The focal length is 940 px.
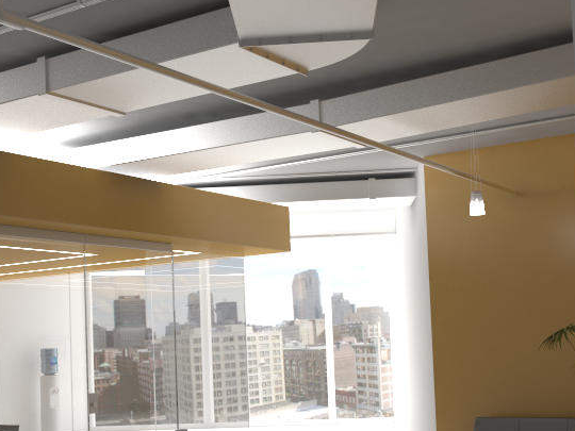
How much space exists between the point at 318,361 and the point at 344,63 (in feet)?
43.4

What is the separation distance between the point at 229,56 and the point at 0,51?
224 cm

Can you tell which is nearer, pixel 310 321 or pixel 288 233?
pixel 288 233

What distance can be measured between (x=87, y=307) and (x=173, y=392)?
6.45ft

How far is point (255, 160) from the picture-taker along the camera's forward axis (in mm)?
11287

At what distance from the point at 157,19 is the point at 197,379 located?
6616mm

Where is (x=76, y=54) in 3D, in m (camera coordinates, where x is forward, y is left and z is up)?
(8.17, 1.81, 1.37)

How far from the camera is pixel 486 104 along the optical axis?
30.4 ft

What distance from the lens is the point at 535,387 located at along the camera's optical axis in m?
12.7

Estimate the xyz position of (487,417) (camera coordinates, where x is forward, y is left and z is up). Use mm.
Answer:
(12690, -2696, -2733)

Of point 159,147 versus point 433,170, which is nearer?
point 159,147

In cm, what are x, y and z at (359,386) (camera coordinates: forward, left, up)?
(2147, -165, -393)

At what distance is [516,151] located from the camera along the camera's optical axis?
13.2 metres

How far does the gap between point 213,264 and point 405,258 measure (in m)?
4.86

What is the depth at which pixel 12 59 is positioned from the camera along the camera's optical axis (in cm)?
863

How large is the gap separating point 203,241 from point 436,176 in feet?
11.6

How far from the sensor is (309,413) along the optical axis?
21.4 metres

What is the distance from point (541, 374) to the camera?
41.7 ft

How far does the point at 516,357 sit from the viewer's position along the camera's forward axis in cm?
1292

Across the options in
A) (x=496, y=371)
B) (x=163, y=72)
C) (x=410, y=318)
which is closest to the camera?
(x=163, y=72)

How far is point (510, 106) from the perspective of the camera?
9.41 metres

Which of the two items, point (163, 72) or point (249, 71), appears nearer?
point (163, 72)

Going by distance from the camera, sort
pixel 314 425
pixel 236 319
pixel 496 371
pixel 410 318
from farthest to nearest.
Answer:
pixel 314 425 > pixel 410 318 > pixel 236 319 > pixel 496 371
